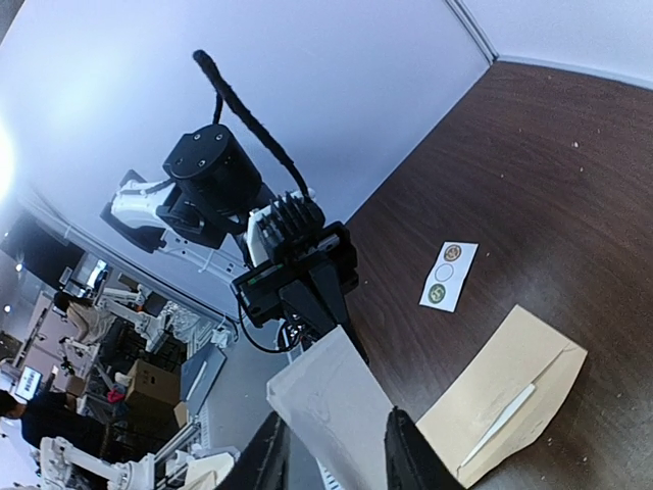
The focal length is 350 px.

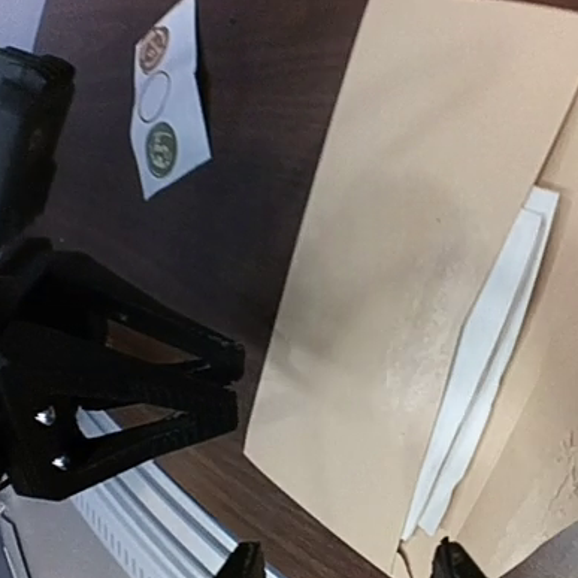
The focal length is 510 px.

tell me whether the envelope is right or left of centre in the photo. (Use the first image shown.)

right

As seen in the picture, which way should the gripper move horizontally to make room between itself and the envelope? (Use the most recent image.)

left

